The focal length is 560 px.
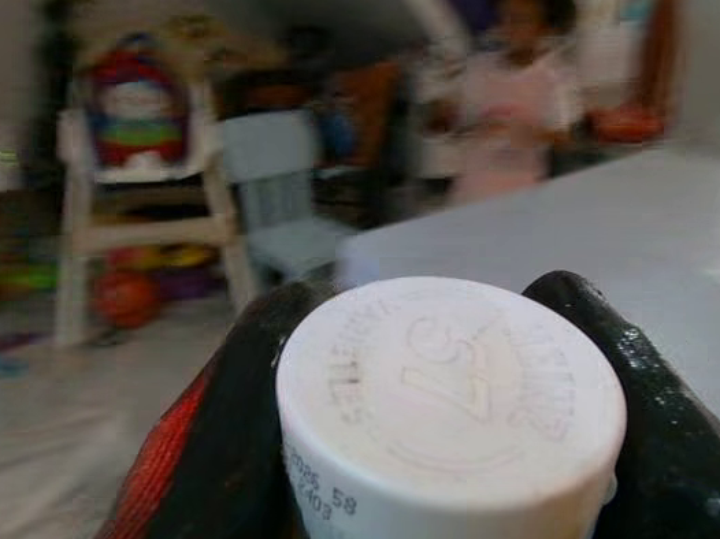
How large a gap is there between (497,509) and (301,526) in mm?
23

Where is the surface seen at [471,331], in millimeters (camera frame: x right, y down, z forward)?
(14, 8, 67)

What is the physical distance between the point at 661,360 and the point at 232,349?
55 mm

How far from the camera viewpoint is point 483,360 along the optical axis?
2.53 inches

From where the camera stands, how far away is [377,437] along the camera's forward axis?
57 millimetres

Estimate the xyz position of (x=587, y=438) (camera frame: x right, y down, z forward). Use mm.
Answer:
(24, 18, 57)

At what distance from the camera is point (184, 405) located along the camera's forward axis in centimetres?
6.4

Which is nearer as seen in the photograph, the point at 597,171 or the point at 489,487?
the point at 489,487

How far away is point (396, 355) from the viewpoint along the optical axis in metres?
0.06

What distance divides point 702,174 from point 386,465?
3.168 ft

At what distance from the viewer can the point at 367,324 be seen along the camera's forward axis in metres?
0.07

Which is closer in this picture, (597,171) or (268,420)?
(268,420)

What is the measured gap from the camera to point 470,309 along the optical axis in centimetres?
7.0

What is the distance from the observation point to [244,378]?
0.06m

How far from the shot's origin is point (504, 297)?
7.2cm

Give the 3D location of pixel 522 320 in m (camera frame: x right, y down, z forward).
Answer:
(0.020, 0.006, 0.068)

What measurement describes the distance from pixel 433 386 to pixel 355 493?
14 mm

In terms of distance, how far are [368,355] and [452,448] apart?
1.4 centimetres

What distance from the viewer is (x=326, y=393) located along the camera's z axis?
2.35 inches

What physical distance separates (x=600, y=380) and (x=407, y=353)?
0.072 ft

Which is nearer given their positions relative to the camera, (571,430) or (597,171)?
(571,430)
